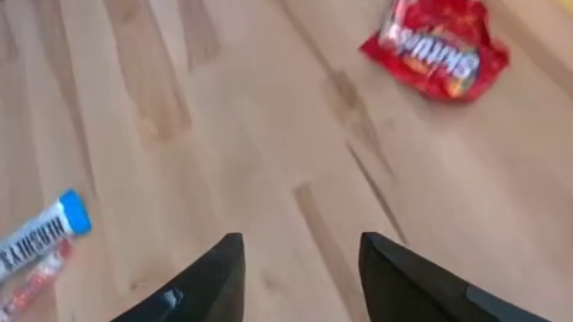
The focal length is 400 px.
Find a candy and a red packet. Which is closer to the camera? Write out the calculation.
Candy: pixel (61, 223), depth ≈ 28.0 cm
Red packet: pixel (434, 46), depth ≈ 24.8 cm
Compare the depths: 24.8 < 28.0
Answer: red packet
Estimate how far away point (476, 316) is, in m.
0.063
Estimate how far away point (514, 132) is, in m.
0.224
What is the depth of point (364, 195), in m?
0.236
